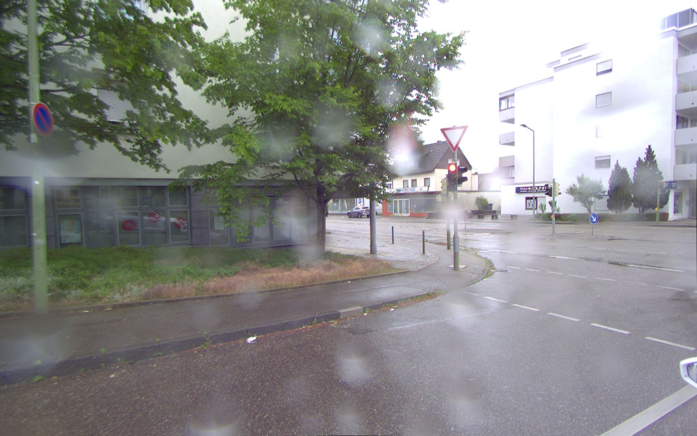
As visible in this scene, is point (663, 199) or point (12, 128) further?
point (663, 199)

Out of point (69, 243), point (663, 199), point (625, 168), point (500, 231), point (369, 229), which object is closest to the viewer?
point (69, 243)

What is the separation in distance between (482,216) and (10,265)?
3771cm

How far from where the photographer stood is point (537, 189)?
3805cm

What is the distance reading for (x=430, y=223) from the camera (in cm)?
3297

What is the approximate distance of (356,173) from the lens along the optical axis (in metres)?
9.72

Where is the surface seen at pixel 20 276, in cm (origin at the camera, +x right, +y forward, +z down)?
(-536, 580, 87)

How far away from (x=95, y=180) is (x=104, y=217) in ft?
3.52

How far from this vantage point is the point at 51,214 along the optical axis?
953 centimetres

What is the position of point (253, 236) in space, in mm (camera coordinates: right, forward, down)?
(-3483, 12814, 557)

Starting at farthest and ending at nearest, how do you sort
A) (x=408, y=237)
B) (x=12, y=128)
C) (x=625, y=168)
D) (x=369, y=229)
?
(x=625, y=168) > (x=408, y=237) > (x=369, y=229) > (x=12, y=128)

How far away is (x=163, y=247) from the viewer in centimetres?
952

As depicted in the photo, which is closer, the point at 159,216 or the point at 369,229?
the point at 159,216

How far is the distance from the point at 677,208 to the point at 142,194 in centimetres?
4092

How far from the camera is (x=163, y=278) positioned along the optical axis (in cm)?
607

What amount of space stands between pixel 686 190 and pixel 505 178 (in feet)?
54.6

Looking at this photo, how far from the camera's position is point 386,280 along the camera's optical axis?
806 centimetres

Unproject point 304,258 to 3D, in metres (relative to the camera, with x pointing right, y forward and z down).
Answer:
(-1.14, 8.65, 0.87)

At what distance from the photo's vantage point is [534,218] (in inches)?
1267

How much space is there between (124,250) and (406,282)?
680 cm

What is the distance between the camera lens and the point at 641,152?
30.4 metres

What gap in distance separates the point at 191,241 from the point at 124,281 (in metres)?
5.47

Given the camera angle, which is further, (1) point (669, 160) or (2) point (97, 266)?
(1) point (669, 160)
